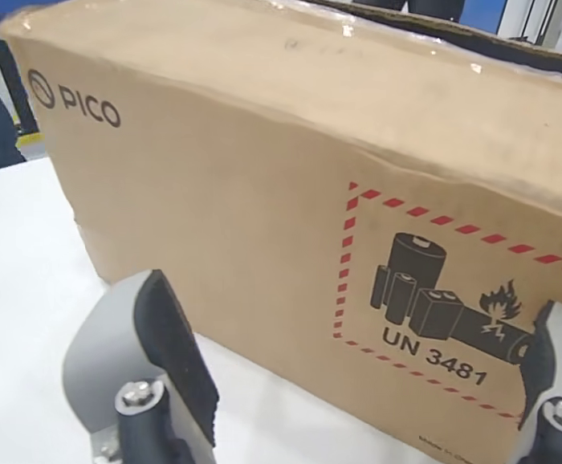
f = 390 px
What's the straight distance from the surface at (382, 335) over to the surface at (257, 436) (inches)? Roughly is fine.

About 4 in.

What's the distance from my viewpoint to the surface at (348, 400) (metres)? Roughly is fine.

About 0.19 m.

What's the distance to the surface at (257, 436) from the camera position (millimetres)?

About 204 mm.

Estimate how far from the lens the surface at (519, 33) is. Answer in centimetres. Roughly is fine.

About 445 cm.

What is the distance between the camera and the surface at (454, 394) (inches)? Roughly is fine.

About 6 in.

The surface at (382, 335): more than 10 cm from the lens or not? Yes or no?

Yes.

